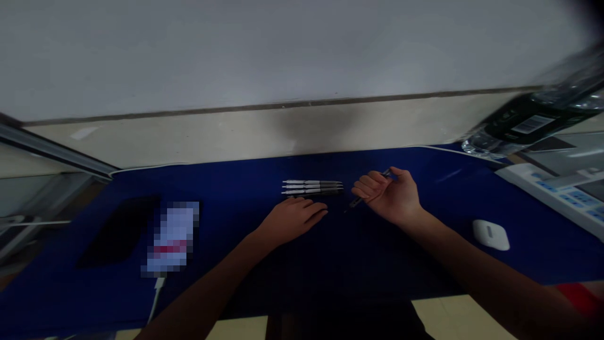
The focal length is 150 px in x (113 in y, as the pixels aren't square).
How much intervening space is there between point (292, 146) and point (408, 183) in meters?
0.29

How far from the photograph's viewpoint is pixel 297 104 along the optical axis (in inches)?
11.96

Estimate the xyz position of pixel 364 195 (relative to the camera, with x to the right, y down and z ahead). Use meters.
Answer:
(0.102, 0.067, 0.272)

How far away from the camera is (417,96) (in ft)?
1.01

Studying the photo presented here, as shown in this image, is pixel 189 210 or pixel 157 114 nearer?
pixel 157 114

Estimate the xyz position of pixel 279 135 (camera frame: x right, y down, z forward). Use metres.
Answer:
(-0.079, -0.113, 0.393)

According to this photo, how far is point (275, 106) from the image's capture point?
0.30 m

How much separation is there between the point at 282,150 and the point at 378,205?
0.982 feet

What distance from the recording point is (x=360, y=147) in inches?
17.10

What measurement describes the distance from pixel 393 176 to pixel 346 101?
8.67 inches

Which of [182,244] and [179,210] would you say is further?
[179,210]

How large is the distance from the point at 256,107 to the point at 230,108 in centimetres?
5.2

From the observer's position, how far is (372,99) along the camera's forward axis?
0.31 metres

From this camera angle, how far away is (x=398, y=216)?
235 millimetres

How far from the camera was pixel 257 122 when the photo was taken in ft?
1.19

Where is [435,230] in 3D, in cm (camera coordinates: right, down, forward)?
(19.0, 12.3, 22.1)

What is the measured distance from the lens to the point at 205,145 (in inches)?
15.40

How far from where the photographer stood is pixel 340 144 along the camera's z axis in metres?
0.42

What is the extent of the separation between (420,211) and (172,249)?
461 millimetres

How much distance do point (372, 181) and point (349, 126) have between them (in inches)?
8.30
